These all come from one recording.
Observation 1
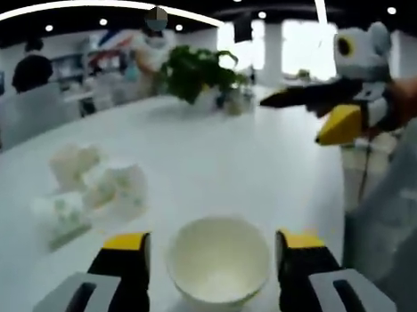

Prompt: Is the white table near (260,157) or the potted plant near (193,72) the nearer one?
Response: The white table.

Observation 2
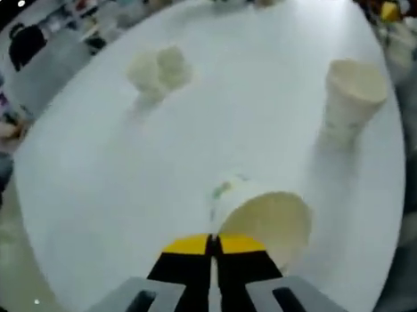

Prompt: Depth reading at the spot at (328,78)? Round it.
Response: ~16 centimetres.

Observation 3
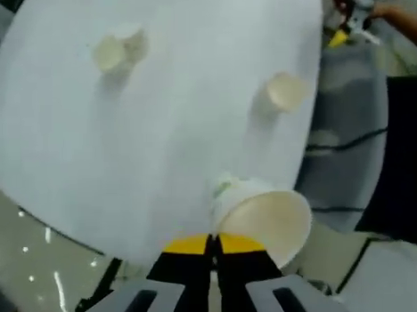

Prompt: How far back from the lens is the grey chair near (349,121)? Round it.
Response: ~36 centimetres.

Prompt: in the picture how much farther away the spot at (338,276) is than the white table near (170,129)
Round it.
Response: ~92 centimetres.

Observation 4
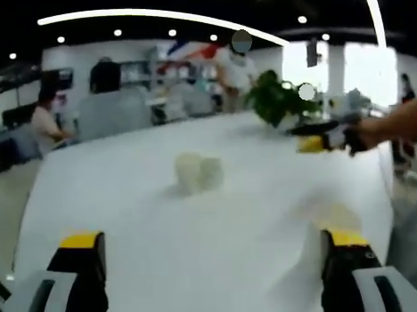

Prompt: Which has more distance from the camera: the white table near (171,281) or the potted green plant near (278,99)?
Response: The potted green plant.

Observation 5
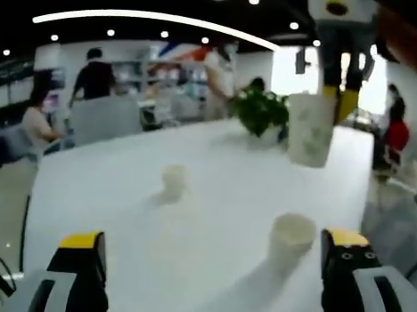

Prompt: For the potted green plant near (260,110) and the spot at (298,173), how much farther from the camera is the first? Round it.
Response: ~17 centimetres.

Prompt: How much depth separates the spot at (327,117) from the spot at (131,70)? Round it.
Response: ~433 centimetres.

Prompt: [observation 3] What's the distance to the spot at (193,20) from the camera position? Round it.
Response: ~37 centimetres.

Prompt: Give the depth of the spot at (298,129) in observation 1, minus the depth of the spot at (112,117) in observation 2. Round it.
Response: 24 centimetres.

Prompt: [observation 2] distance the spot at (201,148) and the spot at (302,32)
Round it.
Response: ~44 centimetres.

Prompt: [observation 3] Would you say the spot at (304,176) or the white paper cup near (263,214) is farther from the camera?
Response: The spot at (304,176).

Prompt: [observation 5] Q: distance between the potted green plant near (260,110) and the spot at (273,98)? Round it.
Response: ~12 centimetres.

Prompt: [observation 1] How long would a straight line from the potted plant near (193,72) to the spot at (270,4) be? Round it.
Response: ~455 centimetres.

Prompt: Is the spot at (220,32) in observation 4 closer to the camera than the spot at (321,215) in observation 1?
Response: No.

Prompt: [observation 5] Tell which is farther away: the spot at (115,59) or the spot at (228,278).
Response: The spot at (115,59).

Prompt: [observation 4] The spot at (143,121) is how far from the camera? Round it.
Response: ~113 centimetres.

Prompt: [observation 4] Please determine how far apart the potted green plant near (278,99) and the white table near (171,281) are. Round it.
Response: ~76 centimetres.

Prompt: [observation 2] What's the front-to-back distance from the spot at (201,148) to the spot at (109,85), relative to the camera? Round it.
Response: ~21 centimetres.

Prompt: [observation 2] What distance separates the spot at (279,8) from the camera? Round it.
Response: ~54 centimetres.

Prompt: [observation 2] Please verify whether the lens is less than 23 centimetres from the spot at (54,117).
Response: No.

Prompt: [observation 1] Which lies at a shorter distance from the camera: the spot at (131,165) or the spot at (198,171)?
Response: The spot at (131,165).

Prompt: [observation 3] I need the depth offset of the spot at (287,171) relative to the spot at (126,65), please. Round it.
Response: ~8 centimetres.

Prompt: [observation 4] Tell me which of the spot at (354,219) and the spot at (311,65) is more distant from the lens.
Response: The spot at (311,65).

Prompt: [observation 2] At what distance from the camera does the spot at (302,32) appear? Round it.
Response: ~39 centimetres.

